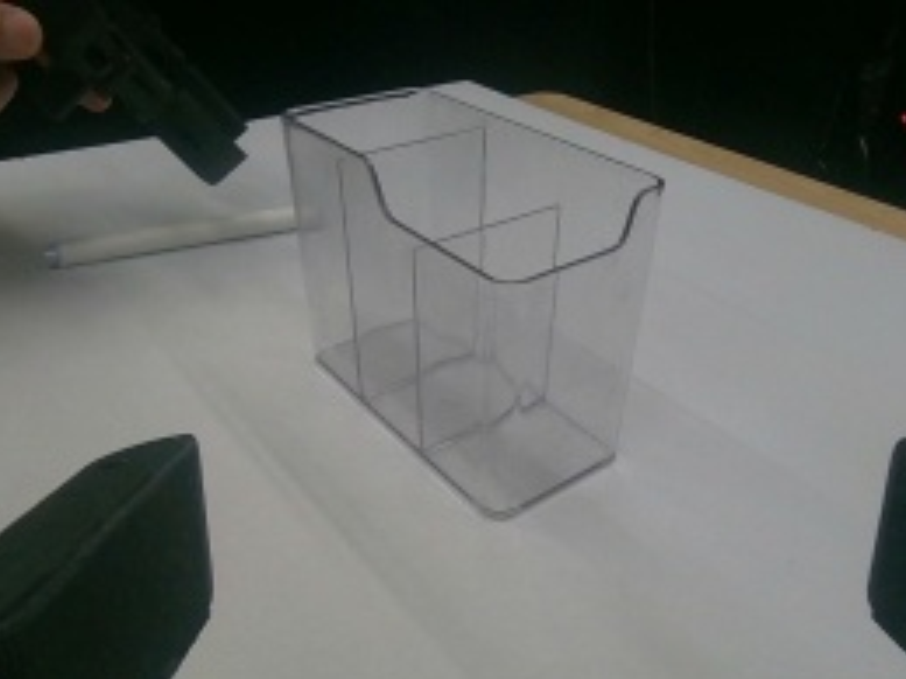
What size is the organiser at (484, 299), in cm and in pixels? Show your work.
Actual span: about 12.6 cm
Opposite edges: (420, 457), (482, 105)
Apparent span = sqrt((482 - 420)^2 + (457 - 105)^2) = 357 px
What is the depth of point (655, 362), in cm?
33.0
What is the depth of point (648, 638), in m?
0.214
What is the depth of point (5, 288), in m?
0.370
